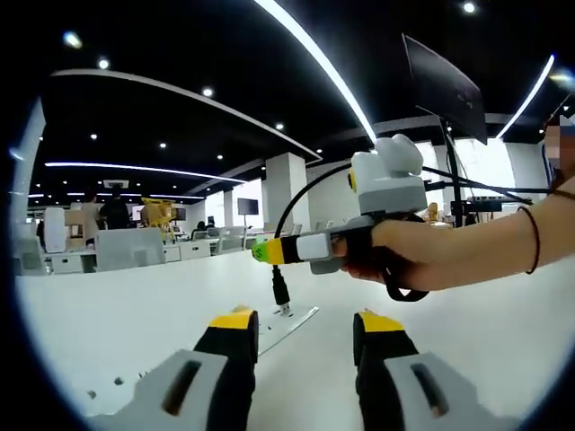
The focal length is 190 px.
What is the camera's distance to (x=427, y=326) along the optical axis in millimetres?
134

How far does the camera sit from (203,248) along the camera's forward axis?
198.8 centimetres

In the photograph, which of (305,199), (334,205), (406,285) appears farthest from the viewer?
(334,205)

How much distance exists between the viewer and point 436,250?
0.390 feet

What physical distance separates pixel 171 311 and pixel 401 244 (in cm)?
29.5

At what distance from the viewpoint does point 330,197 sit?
206.74 inches

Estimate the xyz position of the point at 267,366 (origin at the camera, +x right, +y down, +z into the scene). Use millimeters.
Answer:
(-27, 115, 114)

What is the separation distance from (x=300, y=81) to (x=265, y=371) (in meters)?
3.060

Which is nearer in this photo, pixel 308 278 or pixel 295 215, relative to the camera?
pixel 308 278

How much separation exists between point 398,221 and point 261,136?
4.100 m

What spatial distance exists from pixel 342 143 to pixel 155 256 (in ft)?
14.559

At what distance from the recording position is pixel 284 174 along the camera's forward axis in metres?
4.239

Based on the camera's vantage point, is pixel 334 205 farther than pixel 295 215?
Yes

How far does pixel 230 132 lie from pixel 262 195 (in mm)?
2801

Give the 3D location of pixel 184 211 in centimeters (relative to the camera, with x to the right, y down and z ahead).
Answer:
(-325.4, -26.7, 452.4)

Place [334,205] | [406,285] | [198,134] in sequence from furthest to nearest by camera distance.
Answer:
[334,205], [198,134], [406,285]

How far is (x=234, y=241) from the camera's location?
7.866ft

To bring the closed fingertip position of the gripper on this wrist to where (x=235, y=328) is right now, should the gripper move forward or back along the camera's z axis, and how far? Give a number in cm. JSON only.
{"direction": "back", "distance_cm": 4.2}

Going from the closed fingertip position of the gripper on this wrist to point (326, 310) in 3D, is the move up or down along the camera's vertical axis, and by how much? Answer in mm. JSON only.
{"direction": "down", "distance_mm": 62}

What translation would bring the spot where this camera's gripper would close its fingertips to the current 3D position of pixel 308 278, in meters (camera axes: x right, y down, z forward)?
(0.016, 0.065, 0.243)

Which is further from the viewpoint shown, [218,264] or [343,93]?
[343,93]

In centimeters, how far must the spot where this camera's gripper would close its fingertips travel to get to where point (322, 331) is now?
7.8

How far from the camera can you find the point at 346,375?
0.098 metres

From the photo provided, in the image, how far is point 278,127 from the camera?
3.232 metres

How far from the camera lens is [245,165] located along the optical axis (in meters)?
5.158

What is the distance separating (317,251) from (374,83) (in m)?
3.155

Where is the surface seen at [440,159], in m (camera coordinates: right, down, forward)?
(3.357, -1.493, 3.491)
